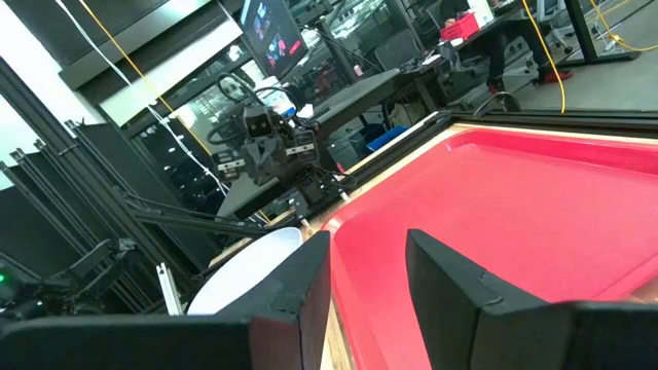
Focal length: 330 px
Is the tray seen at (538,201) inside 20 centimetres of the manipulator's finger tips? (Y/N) N.
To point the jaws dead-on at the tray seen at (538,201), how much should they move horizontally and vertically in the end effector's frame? Right by 22.4 centimetres, down by 9.6 centimetres.
